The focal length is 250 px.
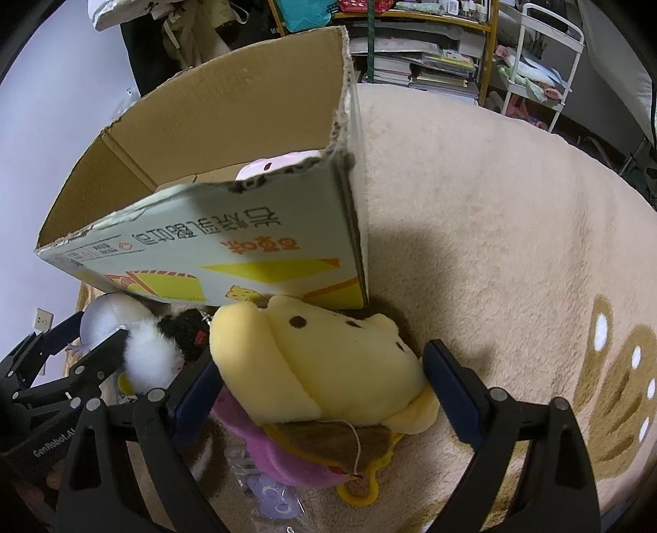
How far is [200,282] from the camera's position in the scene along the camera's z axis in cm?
11.2

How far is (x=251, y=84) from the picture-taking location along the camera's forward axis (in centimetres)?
13.8

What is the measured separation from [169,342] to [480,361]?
178 millimetres

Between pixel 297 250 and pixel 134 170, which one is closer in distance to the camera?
pixel 297 250

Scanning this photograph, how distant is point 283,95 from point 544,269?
22.6cm

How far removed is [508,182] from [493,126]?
0.286 feet

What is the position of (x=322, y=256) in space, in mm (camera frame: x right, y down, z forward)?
(-2, -5, 82)

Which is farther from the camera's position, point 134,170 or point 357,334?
point 134,170

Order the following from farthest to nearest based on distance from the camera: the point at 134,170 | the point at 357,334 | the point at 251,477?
the point at 134,170, the point at 251,477, the point at 357,334

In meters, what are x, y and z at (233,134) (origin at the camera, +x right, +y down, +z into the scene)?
(-0.079, -0.117, 0.180)

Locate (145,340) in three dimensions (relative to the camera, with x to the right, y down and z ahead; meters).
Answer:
(-0.102, 0.038, 0.112)

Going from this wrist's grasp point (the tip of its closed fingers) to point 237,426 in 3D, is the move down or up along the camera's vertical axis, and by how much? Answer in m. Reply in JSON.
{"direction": "down", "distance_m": 0.042}

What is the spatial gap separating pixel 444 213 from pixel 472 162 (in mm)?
67

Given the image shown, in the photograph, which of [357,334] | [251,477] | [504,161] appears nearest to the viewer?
[357,334]

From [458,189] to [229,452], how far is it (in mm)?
251

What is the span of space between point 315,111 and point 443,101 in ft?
0.539

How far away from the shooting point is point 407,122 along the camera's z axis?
0.204 m

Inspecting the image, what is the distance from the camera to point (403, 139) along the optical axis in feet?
0.638

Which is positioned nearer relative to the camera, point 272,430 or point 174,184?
point 272,430

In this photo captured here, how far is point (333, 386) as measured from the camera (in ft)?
0.261

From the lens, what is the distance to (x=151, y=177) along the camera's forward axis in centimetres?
22.3

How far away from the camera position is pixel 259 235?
7.0 centimetres

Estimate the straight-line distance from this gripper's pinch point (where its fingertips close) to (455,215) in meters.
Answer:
0.121

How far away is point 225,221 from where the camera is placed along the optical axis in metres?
0.062

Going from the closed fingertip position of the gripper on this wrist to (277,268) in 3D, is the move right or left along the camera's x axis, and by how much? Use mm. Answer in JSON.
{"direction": "left", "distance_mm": 19}

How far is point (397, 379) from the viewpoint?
0.089m

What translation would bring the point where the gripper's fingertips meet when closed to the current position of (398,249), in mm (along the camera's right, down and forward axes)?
(45, -51, 28)
